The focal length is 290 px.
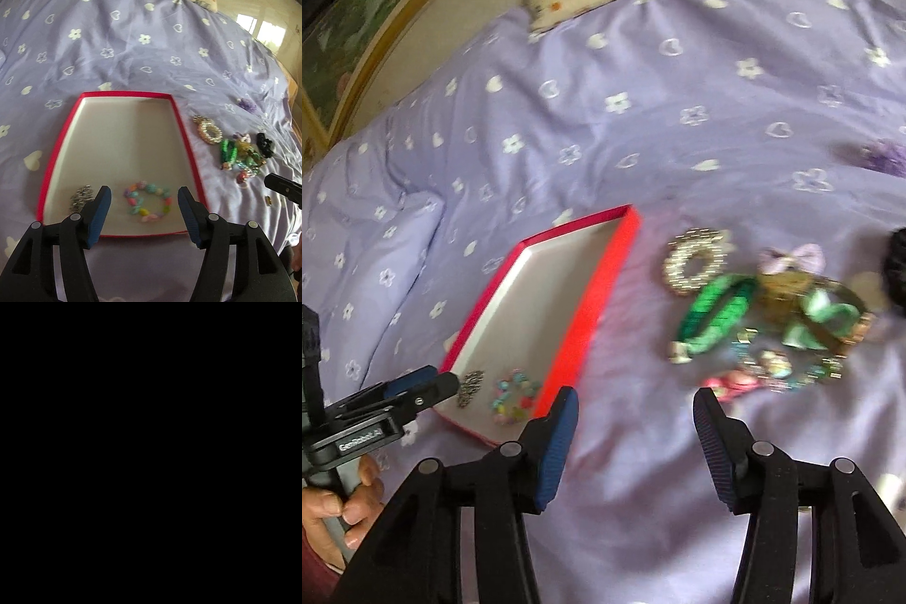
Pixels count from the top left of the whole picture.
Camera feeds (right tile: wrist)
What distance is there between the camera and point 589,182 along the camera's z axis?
18.66 inches

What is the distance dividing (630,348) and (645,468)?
3.84 inches

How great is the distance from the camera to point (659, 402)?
0.601ft

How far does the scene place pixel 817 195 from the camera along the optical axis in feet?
0.731

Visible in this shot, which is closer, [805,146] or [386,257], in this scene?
[805,146]

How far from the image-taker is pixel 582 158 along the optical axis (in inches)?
19.97

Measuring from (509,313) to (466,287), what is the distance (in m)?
0.170

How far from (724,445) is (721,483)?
0.042 ft

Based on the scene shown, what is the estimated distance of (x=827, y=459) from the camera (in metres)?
0.102

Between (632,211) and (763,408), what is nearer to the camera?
(763,408)

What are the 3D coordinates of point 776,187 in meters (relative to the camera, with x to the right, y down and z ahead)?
(0.182, -0.128, 0.258)

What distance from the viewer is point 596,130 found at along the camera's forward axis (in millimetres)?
481

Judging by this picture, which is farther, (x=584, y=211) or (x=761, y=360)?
(x=584, y=211)

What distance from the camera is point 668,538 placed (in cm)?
11.0

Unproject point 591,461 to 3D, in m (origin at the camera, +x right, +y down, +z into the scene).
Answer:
(-0.010, 0.105, 0.174)

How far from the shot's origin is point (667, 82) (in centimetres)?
40.4

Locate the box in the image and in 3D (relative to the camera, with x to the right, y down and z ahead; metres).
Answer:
(580, 315), at (-0.020, 0.011, 0.240)

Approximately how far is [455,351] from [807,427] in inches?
15.09
